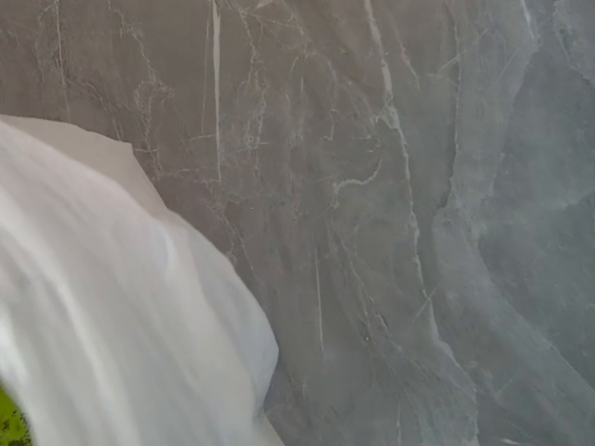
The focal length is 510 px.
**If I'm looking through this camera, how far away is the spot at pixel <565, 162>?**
412mm

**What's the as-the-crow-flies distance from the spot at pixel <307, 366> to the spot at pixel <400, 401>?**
63mm

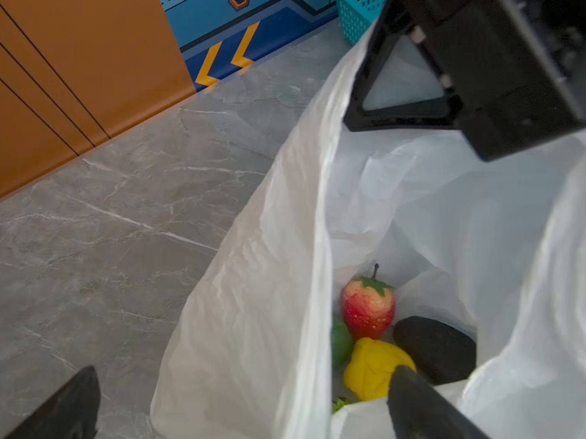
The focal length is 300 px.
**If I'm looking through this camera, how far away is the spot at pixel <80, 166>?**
527mm

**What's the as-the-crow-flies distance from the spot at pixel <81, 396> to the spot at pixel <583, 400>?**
250mm

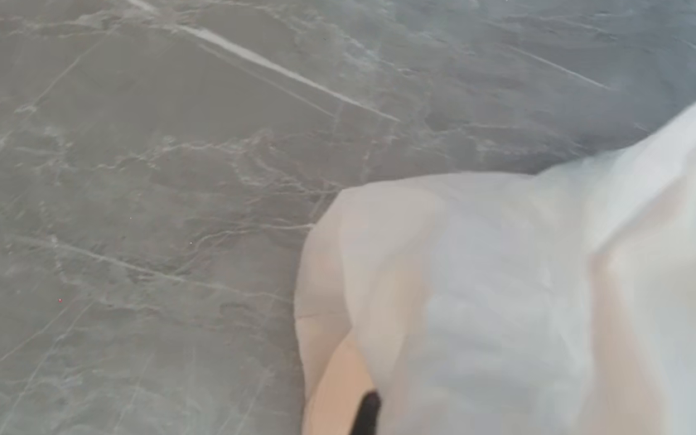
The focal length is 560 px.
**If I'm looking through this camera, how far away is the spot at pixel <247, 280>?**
296mm

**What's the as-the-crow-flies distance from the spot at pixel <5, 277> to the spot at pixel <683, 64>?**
381mm

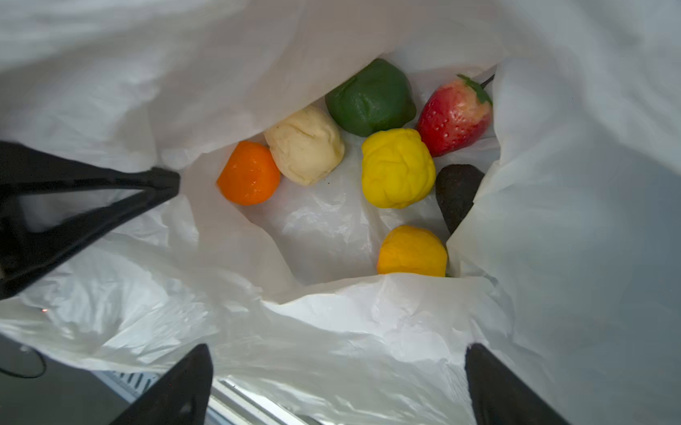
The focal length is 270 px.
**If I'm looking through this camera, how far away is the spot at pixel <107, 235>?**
141mm

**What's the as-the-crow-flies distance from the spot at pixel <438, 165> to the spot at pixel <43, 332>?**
301mm

